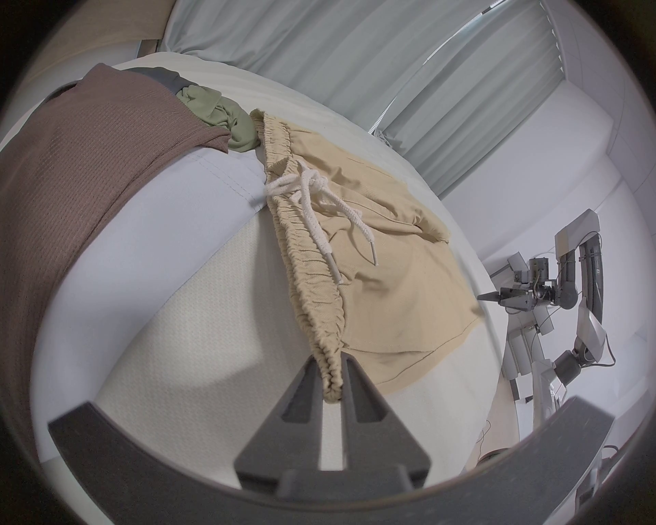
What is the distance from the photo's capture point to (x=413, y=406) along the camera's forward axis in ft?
0.394

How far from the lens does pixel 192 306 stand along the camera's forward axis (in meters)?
0.082

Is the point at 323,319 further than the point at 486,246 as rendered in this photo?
No

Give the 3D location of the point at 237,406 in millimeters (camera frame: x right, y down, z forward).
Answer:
(-45, 72, 68)

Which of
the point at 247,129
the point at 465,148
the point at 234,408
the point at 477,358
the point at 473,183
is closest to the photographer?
the point at 234,408

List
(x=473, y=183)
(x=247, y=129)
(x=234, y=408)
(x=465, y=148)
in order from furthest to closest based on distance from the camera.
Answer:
(x=473, y=183)
(x=465, y=148)
(x=247, y=129)
(x=234, y=408)

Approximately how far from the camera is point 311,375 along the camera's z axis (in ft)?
0.223

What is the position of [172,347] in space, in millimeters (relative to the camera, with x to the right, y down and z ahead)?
(-78, 42, 66)

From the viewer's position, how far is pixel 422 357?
0.150 metres

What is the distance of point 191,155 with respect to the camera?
95 mm

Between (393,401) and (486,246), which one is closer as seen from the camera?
(393,401)

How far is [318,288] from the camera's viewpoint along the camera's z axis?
0.309ft

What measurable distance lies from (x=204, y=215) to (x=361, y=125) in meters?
1.399

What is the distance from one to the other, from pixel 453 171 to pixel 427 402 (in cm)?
219.4

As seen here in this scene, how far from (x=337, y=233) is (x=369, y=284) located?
5.0 centimetres

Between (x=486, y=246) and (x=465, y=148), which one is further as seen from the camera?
(x=486, y=246)

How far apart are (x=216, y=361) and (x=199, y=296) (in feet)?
0.124

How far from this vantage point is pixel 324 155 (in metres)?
0.190

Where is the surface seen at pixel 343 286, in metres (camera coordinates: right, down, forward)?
(0.009, 0.014, 0.102)

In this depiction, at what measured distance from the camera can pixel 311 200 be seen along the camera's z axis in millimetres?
150

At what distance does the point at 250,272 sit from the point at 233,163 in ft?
0.288

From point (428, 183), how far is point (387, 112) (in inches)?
37.34

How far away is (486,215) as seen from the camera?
1.528m
